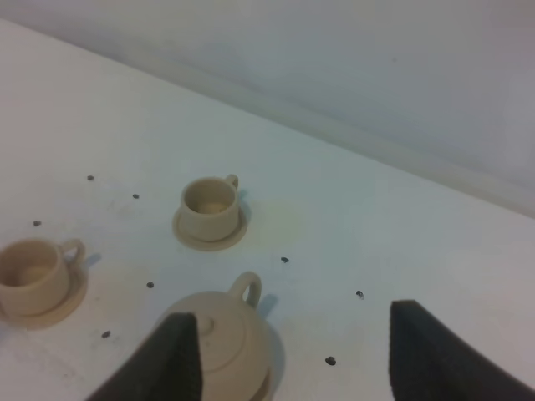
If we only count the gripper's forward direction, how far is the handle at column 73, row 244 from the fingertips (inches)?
~11.4 inches
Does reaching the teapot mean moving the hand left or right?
left
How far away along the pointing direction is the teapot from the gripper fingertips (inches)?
~6.9 inches
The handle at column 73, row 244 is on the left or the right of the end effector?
left
